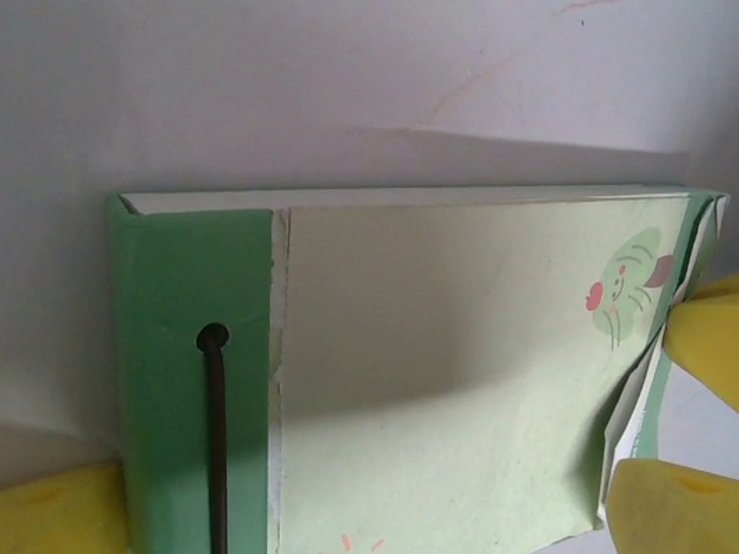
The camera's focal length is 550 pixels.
Could you estimate how far the pale green packet at 443,398 is from the camera? Answer in a sentence.

The camera is separated from the pale green packet at 443,398 by 105 mm.

Taking 300 mm as the threshold, is pixel 597,156 beyond it from the camera? True or false?

false

Pixel 592,151 is how far from the camera? Answer in a sentence.

Pixel 592,151 has a depth from the camera of 128 mm.

Out of pixel 377,493 and pixel 116,162, which is closer in? Answer in a sentence.

Looking at pixel 377,493 and pixel 116,162, the camera sits closer to pixel 116,162.

